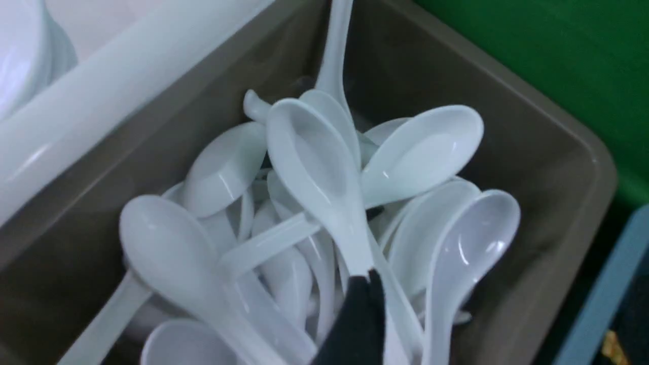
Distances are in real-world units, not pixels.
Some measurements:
est. distance the spot at (358, 83) to the spot at (503, 140): 11 cm
the spot at (12, 306) vs the spot at (358, 83) closest: The spot at (12, 306)
the spot at (360, 115) distance from lens: 36 cm
